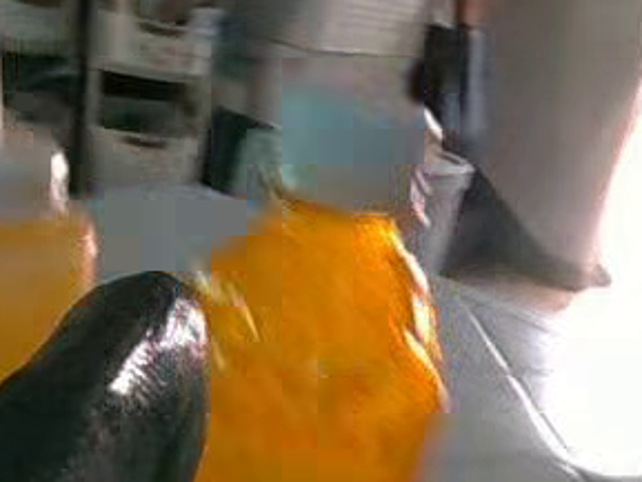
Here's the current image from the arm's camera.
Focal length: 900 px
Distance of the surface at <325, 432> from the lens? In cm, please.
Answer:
15.6 centimeters
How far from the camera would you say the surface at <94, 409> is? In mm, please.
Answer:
73 millimeters
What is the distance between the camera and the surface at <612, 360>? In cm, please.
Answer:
57.6 centimeters
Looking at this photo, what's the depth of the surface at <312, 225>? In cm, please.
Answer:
16.7 centimeters
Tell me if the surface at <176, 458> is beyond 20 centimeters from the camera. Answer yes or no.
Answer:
no
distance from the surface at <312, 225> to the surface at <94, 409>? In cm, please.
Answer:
9.7 centimeters
